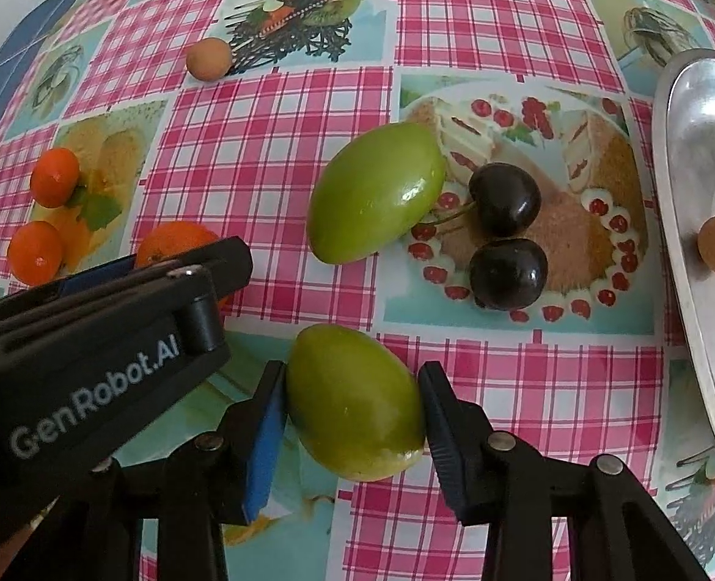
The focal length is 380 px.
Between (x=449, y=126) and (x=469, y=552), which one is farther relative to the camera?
(x=449, y=126)

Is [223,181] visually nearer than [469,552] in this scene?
No

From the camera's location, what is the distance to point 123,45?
202 mm

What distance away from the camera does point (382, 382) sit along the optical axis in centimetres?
10.2

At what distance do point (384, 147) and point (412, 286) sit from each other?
0.051 m

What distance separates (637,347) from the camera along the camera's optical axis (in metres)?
0.116

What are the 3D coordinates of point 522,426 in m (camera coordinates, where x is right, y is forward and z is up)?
(0.059, 0.119, -0.049)

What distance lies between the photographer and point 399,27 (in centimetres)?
16.1

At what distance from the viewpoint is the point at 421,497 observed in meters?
0.119

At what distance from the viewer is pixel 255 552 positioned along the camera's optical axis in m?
0.121

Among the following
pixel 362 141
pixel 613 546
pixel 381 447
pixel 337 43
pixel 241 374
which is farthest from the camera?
pixel 337 43

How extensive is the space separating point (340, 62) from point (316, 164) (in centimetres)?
6.1

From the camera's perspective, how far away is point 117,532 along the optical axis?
2.02 inches

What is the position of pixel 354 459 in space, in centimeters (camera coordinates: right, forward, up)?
(-0.1, 9.7, -4.7)

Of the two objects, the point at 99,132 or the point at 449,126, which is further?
the point at 99,132

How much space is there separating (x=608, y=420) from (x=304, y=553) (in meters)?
0.126

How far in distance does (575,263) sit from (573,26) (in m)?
0.145

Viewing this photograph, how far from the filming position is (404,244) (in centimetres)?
13.9

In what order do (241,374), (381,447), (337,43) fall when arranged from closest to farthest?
(381,447)
(241,374)
(337,43)

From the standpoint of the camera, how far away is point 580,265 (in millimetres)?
127

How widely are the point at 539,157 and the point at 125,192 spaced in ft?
0.661

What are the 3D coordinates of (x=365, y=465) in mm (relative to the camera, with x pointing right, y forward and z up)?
(2, 98, -50)

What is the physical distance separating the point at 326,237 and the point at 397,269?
0.032m
